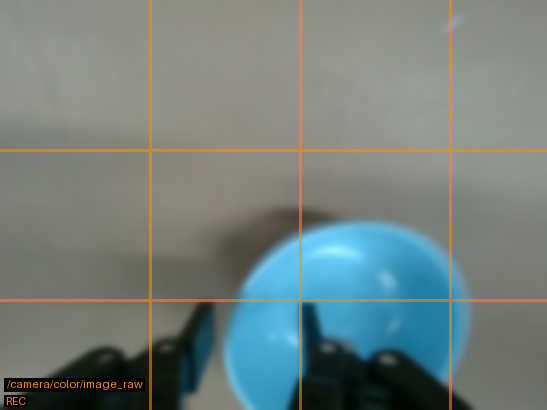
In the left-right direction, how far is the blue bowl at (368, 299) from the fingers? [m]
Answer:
Estimate: 0.068m to the right.
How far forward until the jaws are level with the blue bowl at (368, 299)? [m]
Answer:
0.043m or so.
